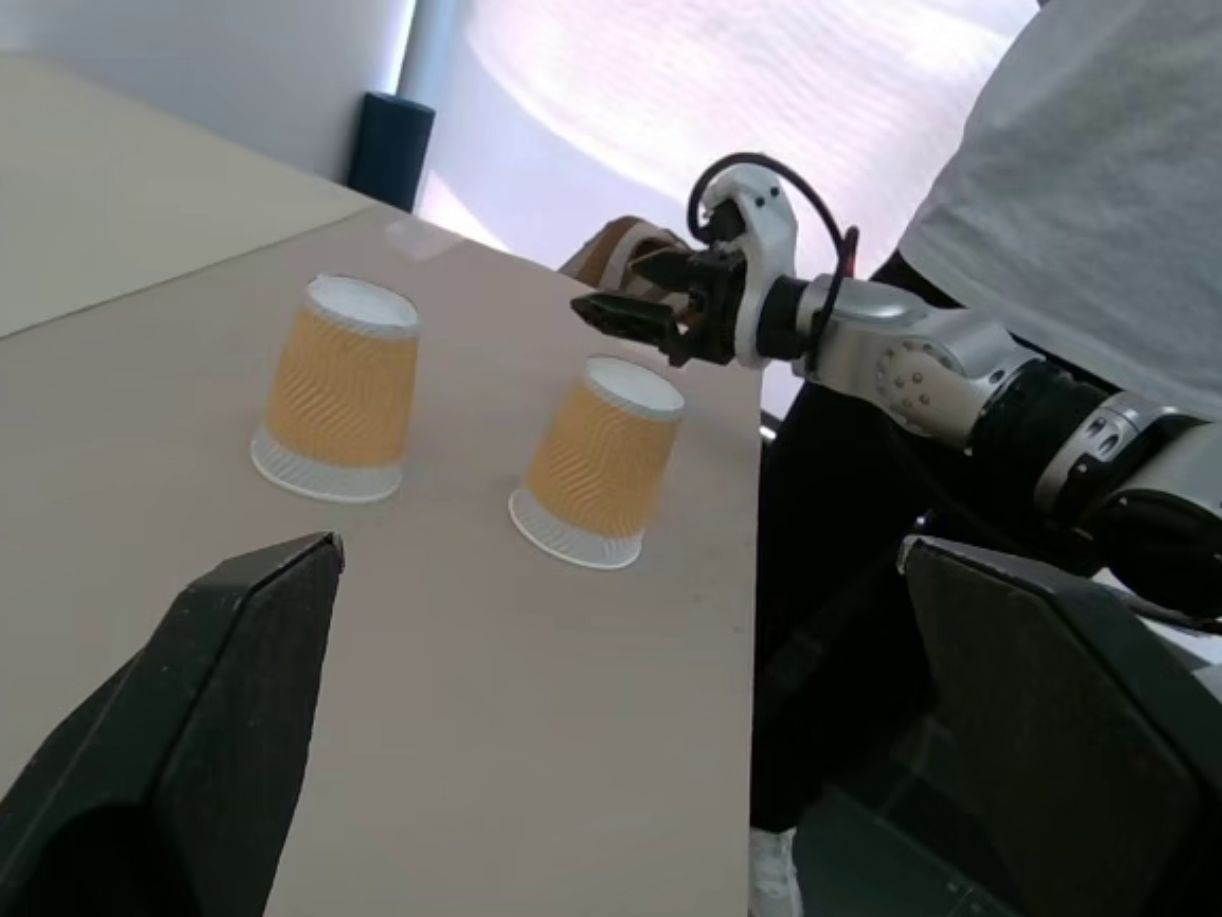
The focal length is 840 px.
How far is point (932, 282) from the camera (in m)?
0.71
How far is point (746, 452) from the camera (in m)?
0.58
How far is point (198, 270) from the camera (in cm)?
54.1
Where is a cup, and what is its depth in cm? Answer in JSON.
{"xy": [585, 498], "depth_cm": 40.2}
